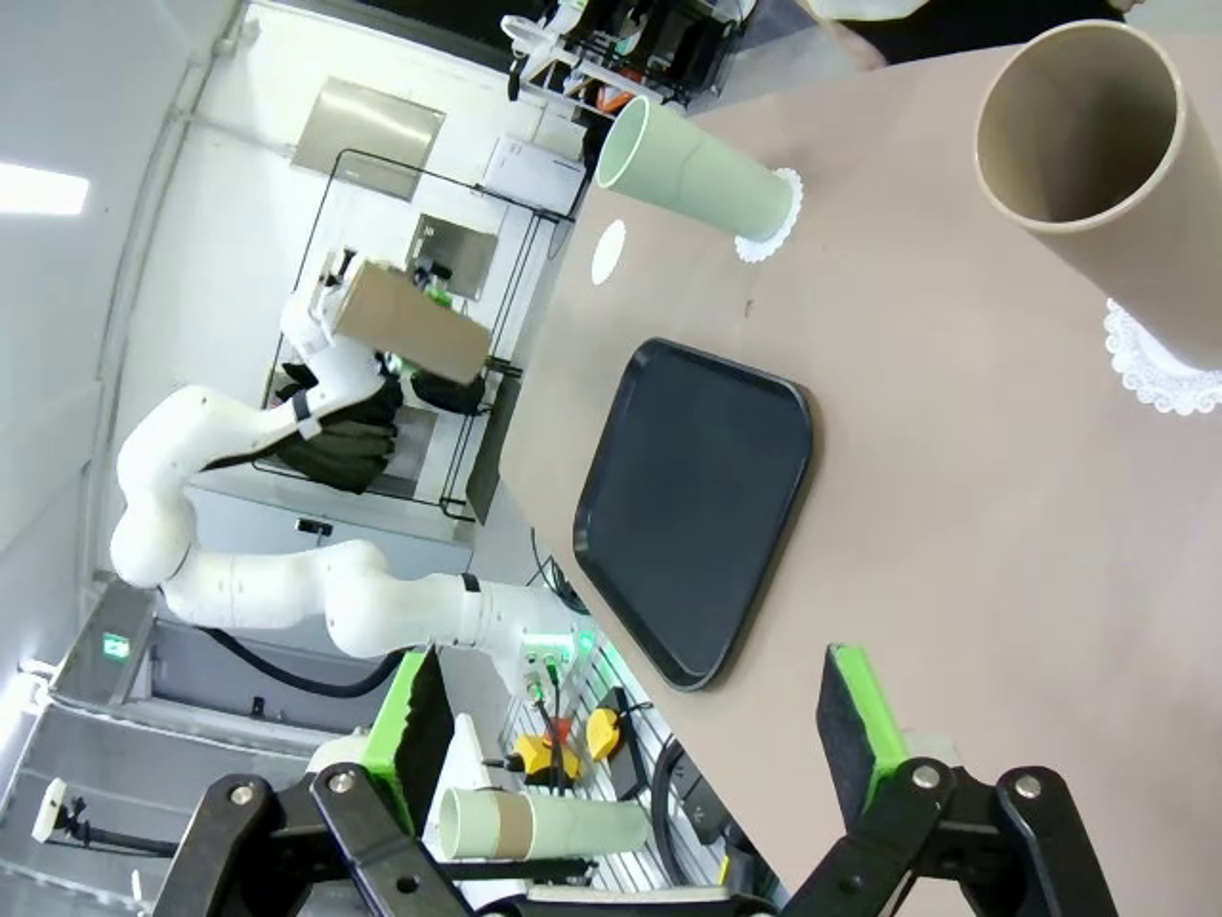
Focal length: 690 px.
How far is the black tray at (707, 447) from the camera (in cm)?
62.2
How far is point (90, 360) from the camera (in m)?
3.159
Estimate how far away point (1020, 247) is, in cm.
34.8
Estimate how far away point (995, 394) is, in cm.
35.3
